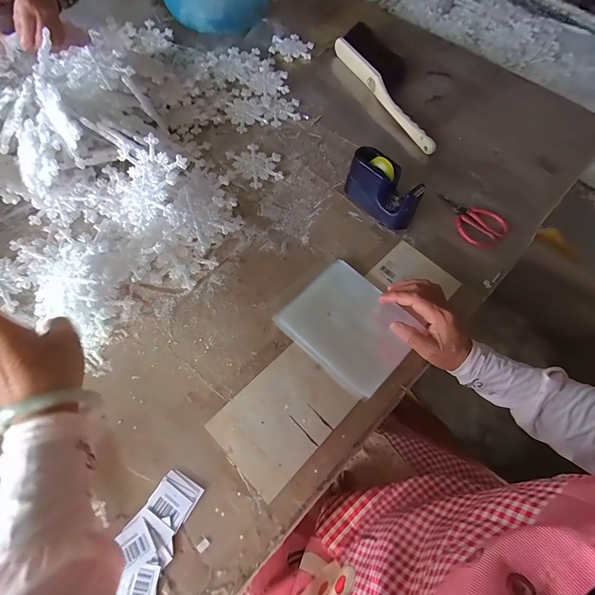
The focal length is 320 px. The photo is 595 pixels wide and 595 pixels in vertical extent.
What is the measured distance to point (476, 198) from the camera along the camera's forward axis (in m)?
0.638

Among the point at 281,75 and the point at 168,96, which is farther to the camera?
the point at 281,75

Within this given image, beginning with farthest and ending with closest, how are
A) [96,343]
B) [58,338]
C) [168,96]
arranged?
[168,96], [96,343], [58,338]

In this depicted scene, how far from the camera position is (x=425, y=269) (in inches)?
21.00

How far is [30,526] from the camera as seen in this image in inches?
7.90

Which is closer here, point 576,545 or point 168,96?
point 576,545

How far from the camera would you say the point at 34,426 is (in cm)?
23.2

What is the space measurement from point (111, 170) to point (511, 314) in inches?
50.02

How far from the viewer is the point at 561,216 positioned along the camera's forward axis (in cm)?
101.9

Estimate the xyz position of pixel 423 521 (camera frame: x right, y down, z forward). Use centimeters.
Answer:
(13.4, 24.0, 34.6)

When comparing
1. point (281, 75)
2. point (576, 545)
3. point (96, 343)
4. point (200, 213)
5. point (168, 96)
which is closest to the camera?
point (576, 545)

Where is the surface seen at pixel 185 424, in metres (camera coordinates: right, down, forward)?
(-0.136, 0.154, 0.394)

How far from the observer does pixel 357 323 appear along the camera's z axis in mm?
473

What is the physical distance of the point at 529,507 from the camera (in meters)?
0.268

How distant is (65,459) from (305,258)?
1.254ft

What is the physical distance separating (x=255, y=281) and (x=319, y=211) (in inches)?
7.02

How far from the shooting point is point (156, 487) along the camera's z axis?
1.186ft

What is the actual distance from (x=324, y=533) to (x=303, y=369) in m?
0.216

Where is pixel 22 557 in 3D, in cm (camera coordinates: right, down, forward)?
(-16.2, 15.3, 19.0)

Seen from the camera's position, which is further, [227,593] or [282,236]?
[282,236]

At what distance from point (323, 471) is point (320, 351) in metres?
0.146

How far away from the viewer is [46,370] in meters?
0.262

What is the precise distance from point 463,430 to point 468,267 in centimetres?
62.3
